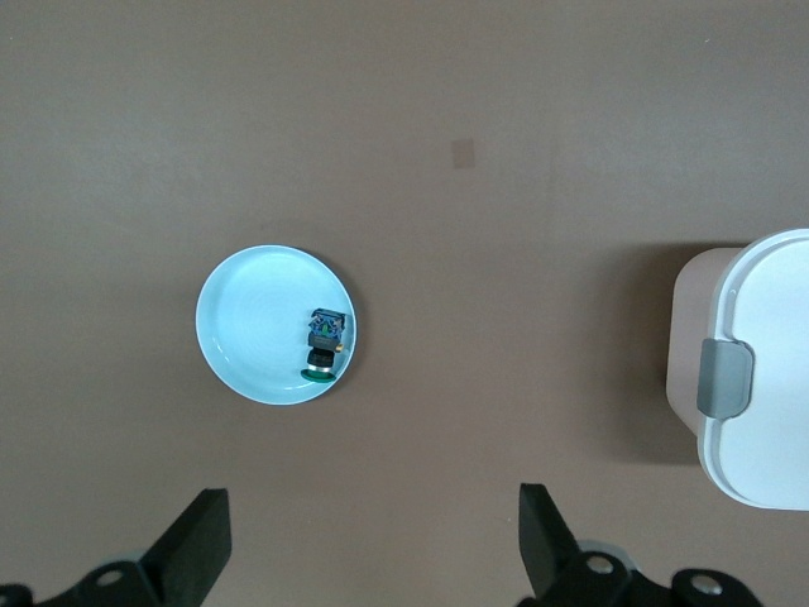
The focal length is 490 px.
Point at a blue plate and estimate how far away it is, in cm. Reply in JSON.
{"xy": [257, 304], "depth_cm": 56.4}
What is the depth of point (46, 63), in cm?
53.3
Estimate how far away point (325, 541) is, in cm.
61.4
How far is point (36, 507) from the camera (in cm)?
63.6
